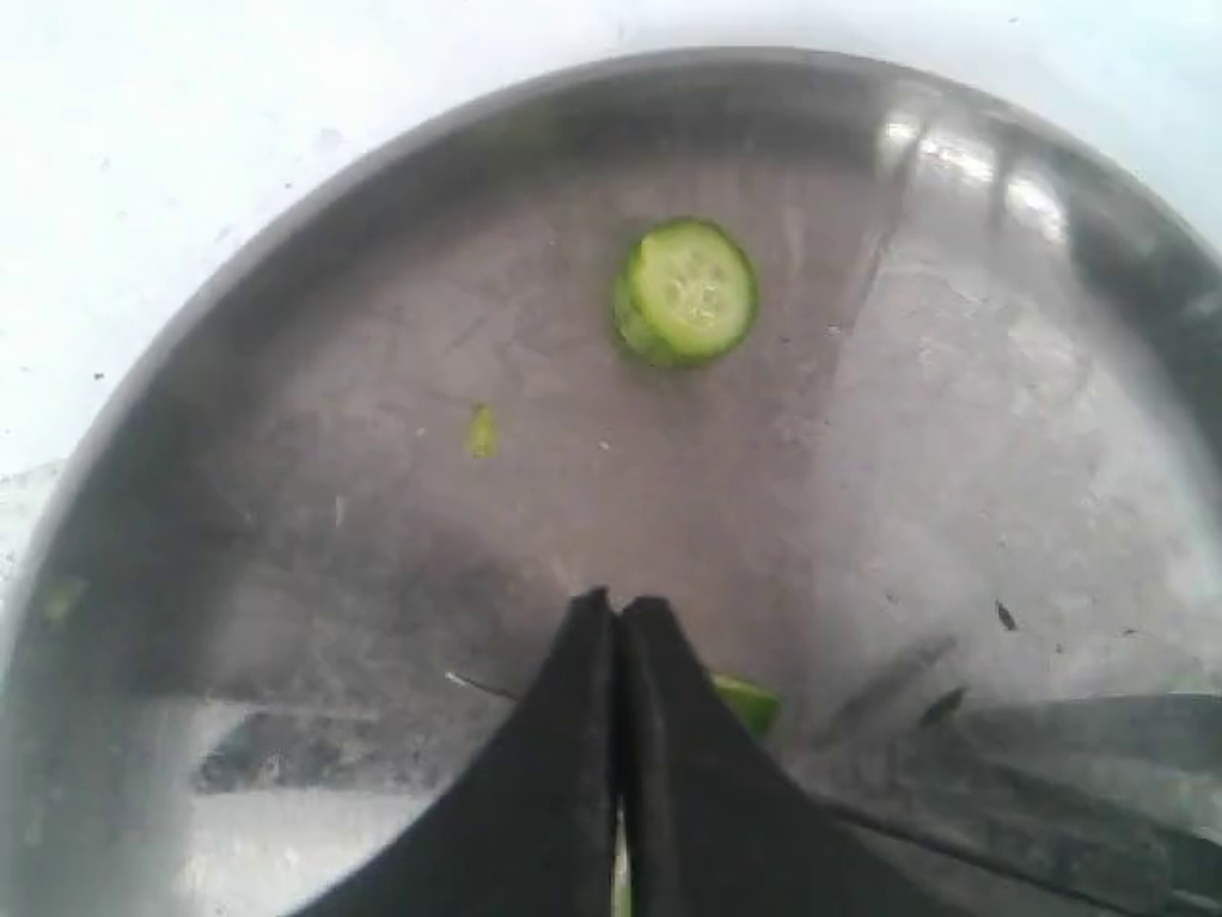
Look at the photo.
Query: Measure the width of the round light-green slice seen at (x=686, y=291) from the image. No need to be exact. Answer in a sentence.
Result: I'd say 3 centimeters.
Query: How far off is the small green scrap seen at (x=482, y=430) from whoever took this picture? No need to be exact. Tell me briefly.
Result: 17 centimeters from the camera.
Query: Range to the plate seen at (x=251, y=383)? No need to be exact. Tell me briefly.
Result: Around 16 centimeters.
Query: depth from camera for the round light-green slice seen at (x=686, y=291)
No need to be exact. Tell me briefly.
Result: 17 centimeters, roughly.
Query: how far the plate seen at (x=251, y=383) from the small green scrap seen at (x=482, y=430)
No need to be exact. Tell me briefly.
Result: approx 4 centimeters
